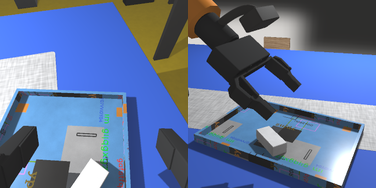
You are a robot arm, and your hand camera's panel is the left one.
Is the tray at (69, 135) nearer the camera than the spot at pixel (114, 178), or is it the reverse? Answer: The spot at pixel (114, 178)
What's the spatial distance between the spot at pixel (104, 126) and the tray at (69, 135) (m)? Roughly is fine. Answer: 0.06 m
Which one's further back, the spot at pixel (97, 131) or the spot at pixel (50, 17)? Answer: The spot at pixel (50, 17)
